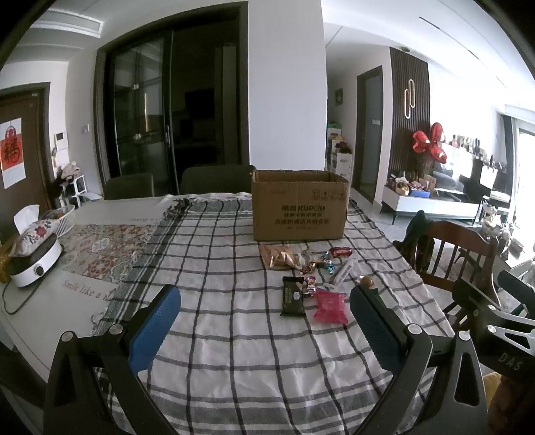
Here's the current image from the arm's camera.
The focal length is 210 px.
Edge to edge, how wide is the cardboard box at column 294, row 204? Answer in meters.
0.23 meters.
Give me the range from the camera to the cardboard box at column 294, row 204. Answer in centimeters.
46 centimeters.
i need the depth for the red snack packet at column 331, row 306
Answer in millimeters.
299 millimeters.
